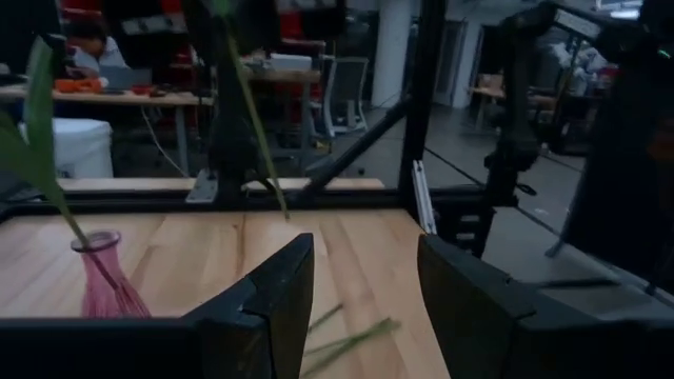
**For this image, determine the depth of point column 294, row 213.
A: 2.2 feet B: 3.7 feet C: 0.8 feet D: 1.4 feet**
A

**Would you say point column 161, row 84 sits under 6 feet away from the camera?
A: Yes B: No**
B

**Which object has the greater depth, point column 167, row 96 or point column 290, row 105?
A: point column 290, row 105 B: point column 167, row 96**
A

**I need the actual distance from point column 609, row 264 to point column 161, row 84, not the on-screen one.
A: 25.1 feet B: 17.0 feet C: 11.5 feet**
C

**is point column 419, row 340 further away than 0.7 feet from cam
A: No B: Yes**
B

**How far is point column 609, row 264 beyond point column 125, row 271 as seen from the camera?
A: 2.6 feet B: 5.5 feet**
B

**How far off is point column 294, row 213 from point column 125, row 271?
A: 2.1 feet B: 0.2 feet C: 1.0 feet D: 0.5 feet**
C

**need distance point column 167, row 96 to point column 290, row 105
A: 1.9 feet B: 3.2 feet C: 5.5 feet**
B

